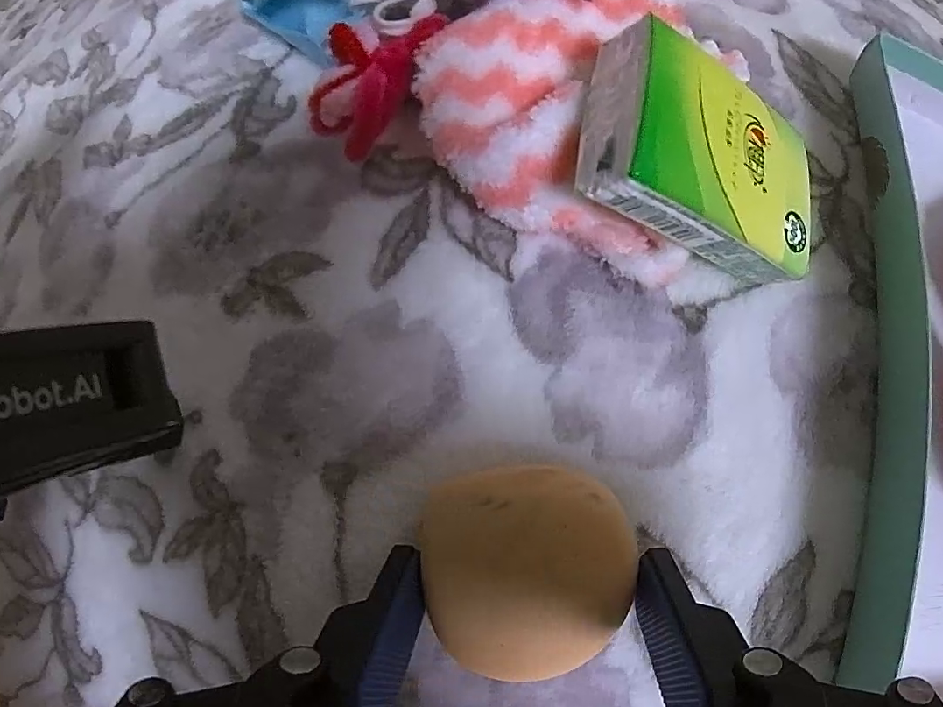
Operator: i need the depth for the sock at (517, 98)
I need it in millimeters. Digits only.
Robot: 118
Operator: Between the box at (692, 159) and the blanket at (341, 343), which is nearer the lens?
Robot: box
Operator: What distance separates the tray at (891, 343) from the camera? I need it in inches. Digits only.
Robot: 4.9
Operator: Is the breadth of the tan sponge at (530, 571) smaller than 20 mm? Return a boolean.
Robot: False
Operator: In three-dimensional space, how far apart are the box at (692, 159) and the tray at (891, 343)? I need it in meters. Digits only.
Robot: 0.079
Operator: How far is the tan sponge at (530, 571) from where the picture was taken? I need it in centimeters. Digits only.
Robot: 10.4
